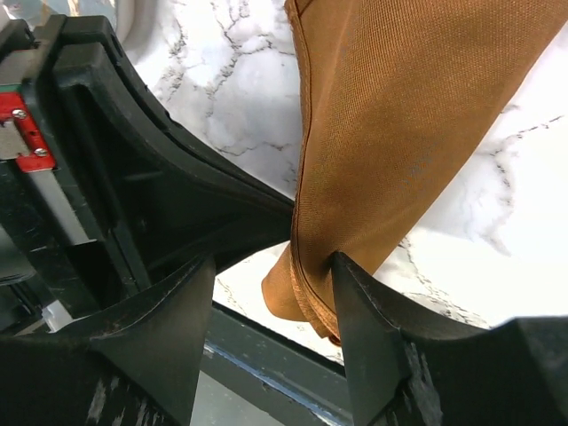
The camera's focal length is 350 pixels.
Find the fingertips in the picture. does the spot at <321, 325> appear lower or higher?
Lower.
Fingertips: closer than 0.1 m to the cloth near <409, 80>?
Yep.
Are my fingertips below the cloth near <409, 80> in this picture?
Yep.
